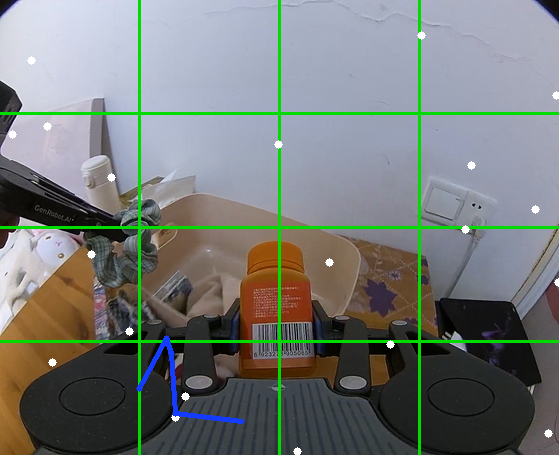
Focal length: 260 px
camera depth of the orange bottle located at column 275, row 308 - 10.9 centimetres
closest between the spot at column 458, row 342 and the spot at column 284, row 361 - the spot at column 284, row 361
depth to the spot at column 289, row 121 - 43.0 centimetres
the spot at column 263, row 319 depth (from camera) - 10.7 centimetres
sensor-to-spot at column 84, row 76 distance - 45.4 centimetres
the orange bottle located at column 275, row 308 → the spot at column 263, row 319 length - 0.7 centimetres
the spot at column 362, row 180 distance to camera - 45.5 centimetres
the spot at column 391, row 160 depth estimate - 41.5 centimetres
